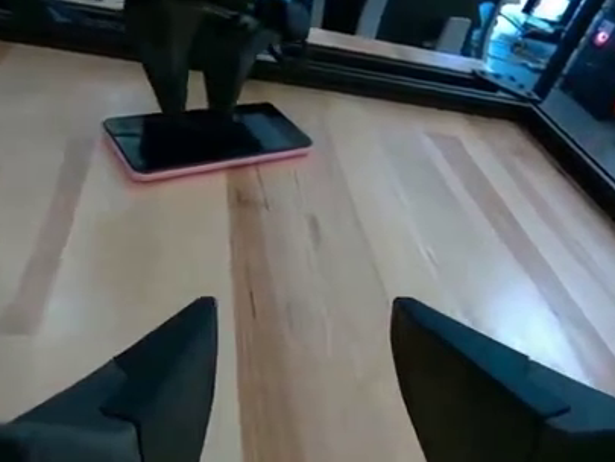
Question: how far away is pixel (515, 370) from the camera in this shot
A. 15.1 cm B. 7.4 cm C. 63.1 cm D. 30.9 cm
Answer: B

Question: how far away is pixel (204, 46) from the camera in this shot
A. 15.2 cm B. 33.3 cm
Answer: B

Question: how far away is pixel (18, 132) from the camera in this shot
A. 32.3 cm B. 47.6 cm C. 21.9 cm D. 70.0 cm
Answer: A

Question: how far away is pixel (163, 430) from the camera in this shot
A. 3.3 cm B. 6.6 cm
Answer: B

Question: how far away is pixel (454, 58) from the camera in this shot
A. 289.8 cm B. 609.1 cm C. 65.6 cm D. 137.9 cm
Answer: C

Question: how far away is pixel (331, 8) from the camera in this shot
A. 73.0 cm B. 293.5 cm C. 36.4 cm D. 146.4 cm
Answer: D

